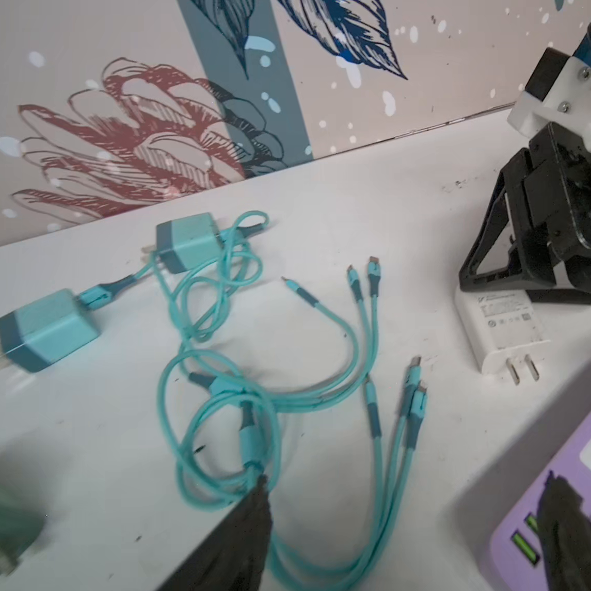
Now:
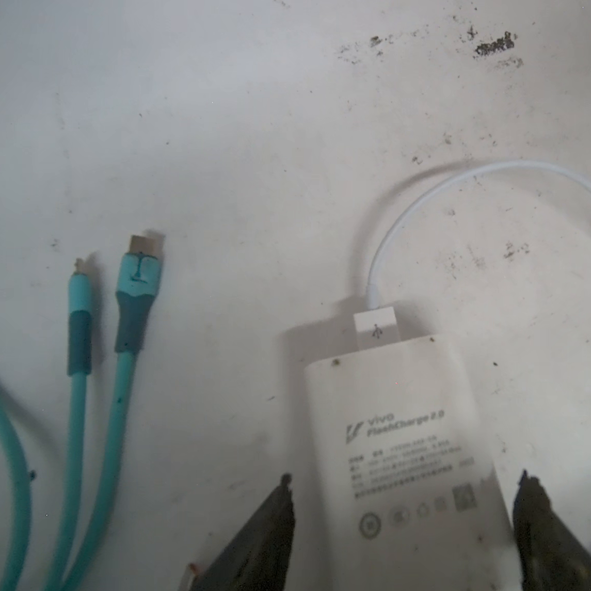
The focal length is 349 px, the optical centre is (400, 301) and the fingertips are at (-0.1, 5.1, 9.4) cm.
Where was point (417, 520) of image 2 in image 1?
[509, 322]
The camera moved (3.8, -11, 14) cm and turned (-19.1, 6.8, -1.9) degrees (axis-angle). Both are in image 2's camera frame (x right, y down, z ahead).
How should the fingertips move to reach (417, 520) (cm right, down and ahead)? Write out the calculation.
In image 1: (509, 322)
Lens distortion: small
Corrected for the turn = (509, 322) rotated by (19.1, -6.8, 1.9) degrees = (469, 207)
Disparity in y = 207 - 520 = -313 px
Pixels from centre = 207 - 301 = -94 px
Depth = (focal length * move down - pixels from centre * move ahead) / disparity = (349 * (-11) - (-94) * 14) / (-313) = (-3839 - (-1316)) / (-313) = -2523 / (-313) = 8.1 cm
Right of the camera ~ 0.4 cm
Down from the camera ~ 4.7 cm
Offset = (right, down, depth) - fingertips = (0.4, 4.7, 8.1) - (-0.1, 5.1, 9.4) = (0.5, -0.4, -1.3) cm
Between the fingers? yes
